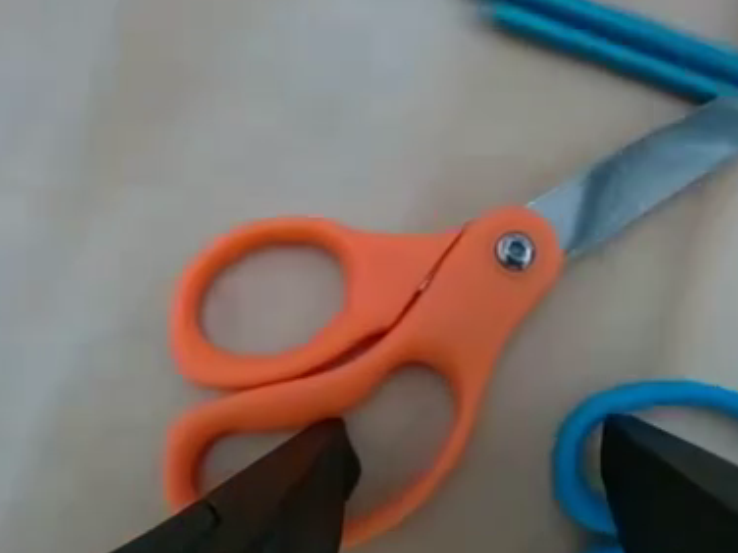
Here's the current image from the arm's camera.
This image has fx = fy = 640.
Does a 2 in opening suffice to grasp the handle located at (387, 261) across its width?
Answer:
yep
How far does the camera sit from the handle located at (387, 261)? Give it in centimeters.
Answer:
It's roughly 10.0 cm from the lens.
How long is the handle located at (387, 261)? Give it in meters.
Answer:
Probably 0.038 m.
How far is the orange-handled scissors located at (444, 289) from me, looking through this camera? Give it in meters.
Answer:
0.099 m, roughly.
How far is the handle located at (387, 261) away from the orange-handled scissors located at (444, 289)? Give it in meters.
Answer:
0.010 m or so.
